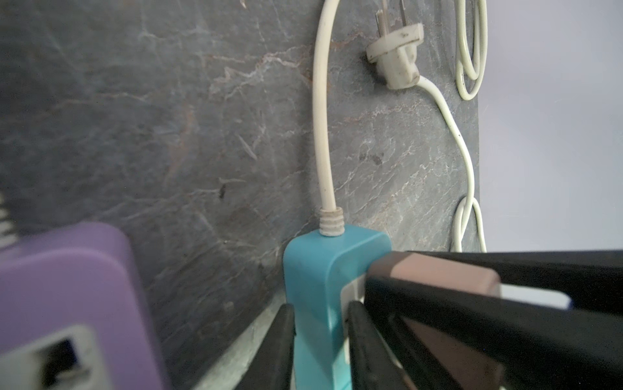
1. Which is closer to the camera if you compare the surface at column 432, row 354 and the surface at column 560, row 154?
surface at column 432, row 354
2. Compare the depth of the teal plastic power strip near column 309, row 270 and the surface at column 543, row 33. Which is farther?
surface at column 543, row 33
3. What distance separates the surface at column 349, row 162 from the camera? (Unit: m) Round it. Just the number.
0.14
